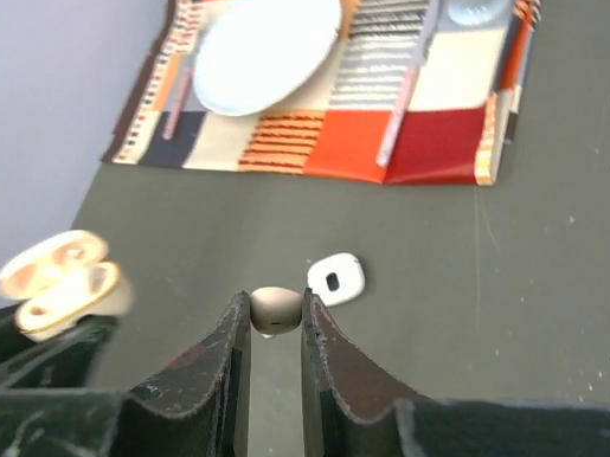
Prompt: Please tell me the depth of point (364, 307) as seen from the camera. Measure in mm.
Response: Seen from the camera, point (364, 307) lies at a depth of 436 millimeters.

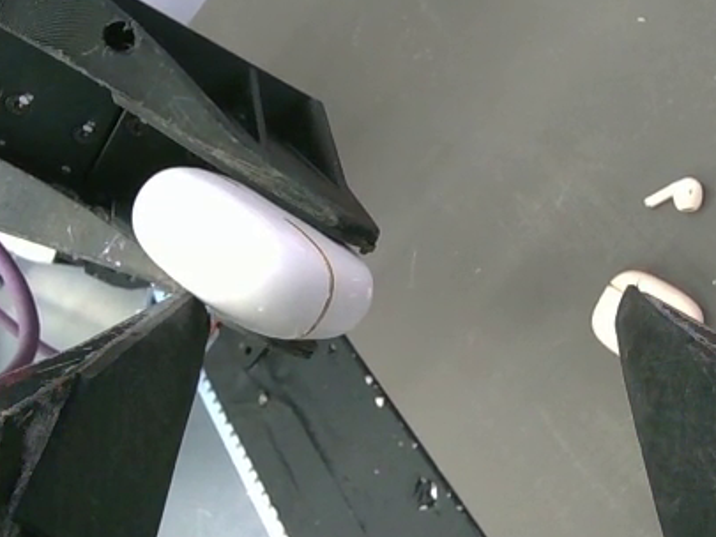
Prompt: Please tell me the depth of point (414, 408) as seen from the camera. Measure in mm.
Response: Seen from the camera, point (414, 408) lies at a depth of 447 millimeters.

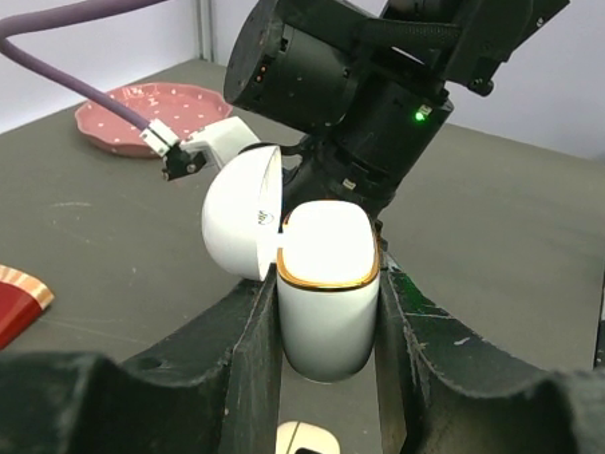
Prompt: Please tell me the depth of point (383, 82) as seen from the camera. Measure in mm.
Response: Seen from the camera, point (383, 82) lies at a depth of 264 millimeters.

